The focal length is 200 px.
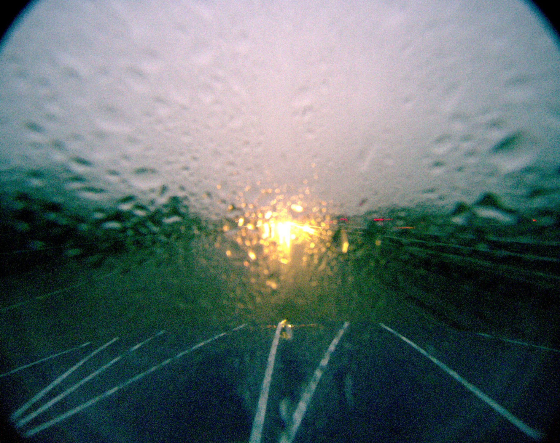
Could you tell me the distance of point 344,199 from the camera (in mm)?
56556

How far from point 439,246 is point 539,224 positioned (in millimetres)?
18709

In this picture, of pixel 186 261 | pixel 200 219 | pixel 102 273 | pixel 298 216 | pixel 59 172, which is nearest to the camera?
pixel 102 273

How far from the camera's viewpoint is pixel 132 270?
729cm

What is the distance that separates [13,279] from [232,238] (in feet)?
43.9

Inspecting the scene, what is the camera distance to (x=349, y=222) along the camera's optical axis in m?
56.6

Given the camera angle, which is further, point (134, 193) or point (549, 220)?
point (134, 193)

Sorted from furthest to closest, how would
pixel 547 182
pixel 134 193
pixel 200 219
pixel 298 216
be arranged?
pixel 298 216, pixel 134 193, pixel 200 219, pixel 547 182

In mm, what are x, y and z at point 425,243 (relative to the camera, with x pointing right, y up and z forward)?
(4582, -625, 6246)

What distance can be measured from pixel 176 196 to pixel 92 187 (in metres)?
8.65

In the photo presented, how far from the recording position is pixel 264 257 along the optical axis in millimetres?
9018

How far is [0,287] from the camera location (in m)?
5.77

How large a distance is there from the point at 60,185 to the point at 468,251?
19527 mm

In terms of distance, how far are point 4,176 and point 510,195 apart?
152ft

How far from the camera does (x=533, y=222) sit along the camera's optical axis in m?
16.4

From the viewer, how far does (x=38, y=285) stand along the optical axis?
5.78 meters

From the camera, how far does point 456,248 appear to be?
5.29m

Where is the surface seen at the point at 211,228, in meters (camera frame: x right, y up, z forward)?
(-11.53, -0.76, 32.48)

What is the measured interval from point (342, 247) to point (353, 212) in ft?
158

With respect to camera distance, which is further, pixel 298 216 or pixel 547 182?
pixel 298 216

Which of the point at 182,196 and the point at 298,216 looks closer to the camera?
the point at 182,196

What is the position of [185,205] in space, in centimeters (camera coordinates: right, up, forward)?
(-1029, 197, 2120)

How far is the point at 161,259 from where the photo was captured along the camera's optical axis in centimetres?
944
